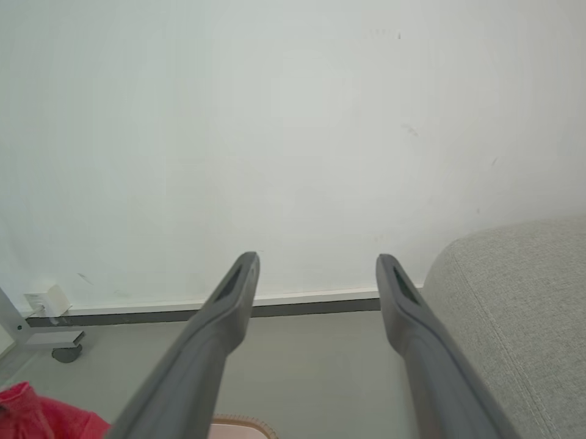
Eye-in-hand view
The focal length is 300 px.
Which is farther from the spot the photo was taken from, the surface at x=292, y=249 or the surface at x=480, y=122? surface at x=292, y=249
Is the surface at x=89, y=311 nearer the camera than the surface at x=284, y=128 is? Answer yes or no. No.
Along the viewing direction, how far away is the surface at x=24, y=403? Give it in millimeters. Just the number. 229
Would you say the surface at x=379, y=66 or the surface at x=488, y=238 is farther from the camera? surface at x=379, y=66
